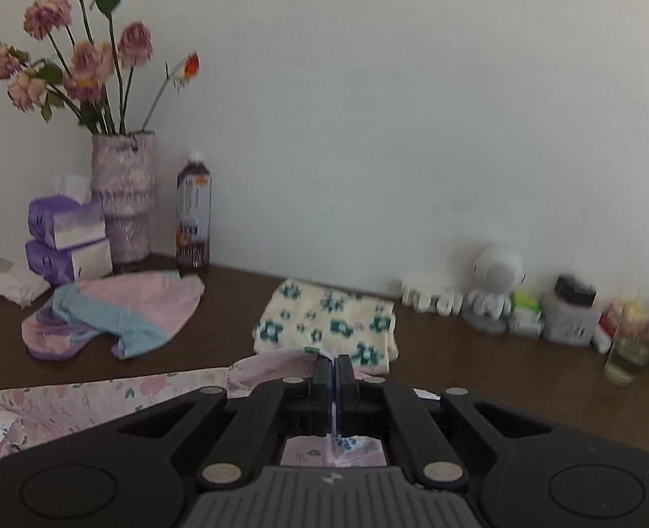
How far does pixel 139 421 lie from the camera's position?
0.071 m

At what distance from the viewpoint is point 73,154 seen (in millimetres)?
712

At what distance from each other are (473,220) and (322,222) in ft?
0.843

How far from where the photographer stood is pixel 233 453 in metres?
0.062

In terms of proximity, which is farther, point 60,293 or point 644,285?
point 644,285

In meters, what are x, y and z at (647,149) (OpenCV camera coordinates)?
(0.582, -0.212, 0.475)

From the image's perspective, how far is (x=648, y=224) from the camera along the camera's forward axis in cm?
51.6

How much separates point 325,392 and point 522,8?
672 mm

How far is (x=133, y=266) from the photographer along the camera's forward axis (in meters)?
0.646

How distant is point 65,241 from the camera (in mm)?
479

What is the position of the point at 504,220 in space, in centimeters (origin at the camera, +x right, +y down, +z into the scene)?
(30.3, -7.4, 58.5)

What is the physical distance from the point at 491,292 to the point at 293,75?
487 millimetres

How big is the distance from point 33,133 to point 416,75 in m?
0.920

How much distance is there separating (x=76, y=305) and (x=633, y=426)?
0.775 m

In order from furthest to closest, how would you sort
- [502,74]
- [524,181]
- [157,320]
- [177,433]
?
[524,181], [502,74], [157,320], [177,433]

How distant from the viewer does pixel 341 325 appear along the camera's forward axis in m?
0.438

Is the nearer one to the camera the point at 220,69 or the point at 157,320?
the point at 157,320

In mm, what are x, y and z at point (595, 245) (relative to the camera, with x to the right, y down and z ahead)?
(489, -35, 558)

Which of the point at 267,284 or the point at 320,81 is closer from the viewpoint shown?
the point at 320,81

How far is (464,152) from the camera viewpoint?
22.30 inches

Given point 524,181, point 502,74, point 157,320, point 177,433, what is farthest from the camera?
point 524,181

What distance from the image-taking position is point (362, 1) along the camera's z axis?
0.516 metres

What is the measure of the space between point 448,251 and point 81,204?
60.5 cm
